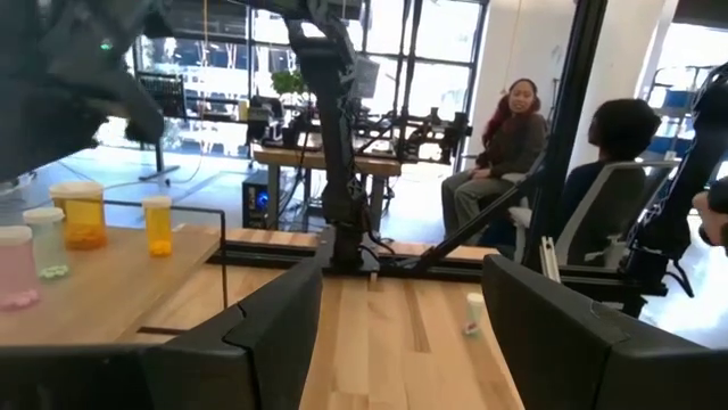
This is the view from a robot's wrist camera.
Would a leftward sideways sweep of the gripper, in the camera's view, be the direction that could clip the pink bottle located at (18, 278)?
yes
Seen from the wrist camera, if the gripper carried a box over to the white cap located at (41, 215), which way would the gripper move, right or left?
left
